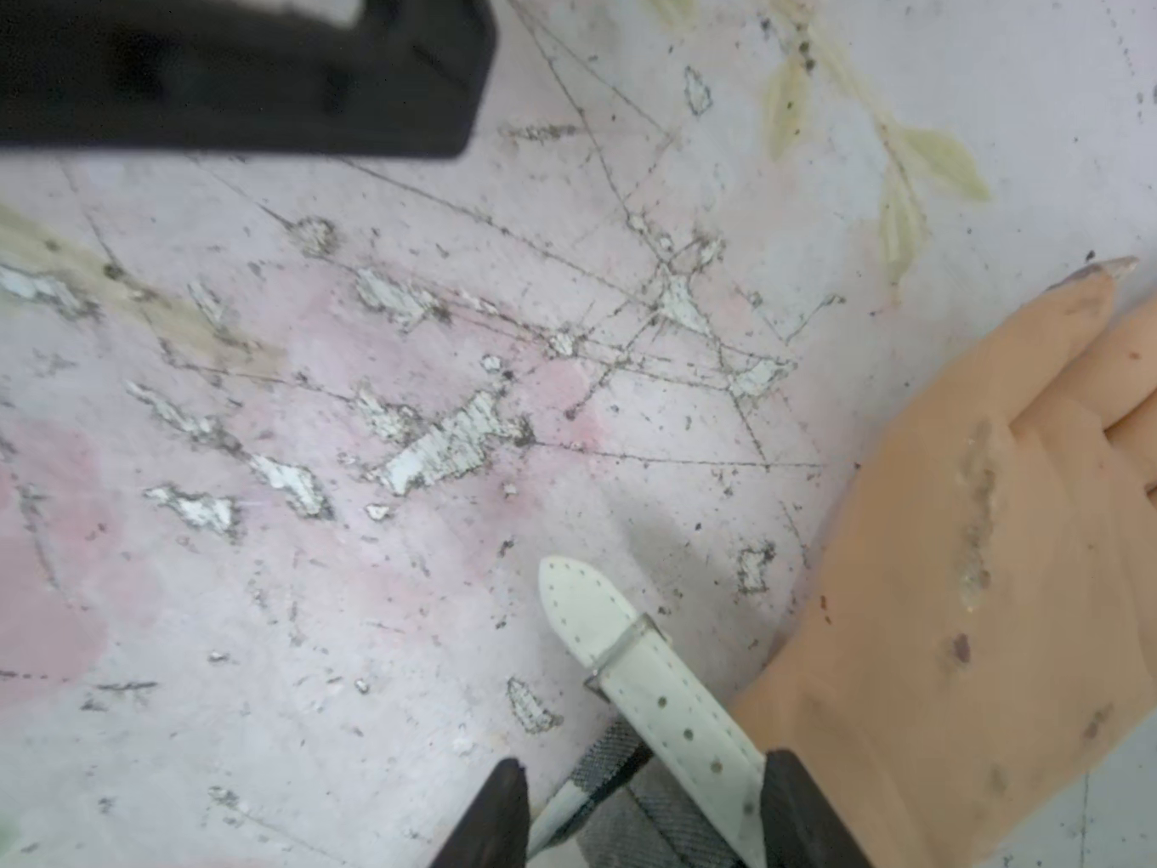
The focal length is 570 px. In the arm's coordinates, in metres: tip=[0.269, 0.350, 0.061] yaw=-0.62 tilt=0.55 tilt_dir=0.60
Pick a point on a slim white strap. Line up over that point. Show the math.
Slim white strap: at (615, 639)
Spot straight below the gripper: (603, 695)
Offset right in the picture ≈ -0.003 m
Offset up in the picture ≈ 0.021 m
Picture right, in the arm's axes = (cos(yaw), sin(yaw)) = (cos(-0.62), sin(-0.62)) = (0.814, -0.581)
Picture up, in the arm's axes = (-sin(yaw), cos(yaw)) = (0.581, 0.814)
Move = offset right × picture right + offset up × picture up = -0.003 × (0.814, -0.581) + 0.021 × (0.581, 0.814) = (0.010, 0.019) m
Target = tip + move = (0.269, 0.350) + (0.010, 0.019) = (0.279, 0.369) m
Length of the move = √(0.010² + 0.019²) = 0.021 m
Lined up before the move (within 0.02 m)? 0.021 ≥ 0.02, so no
